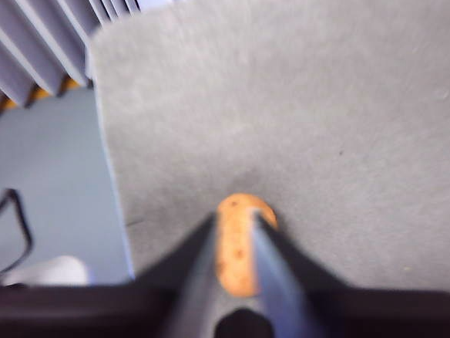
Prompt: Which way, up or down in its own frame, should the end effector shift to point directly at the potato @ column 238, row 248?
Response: Down.

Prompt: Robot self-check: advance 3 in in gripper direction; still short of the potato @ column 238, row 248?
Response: Yes.

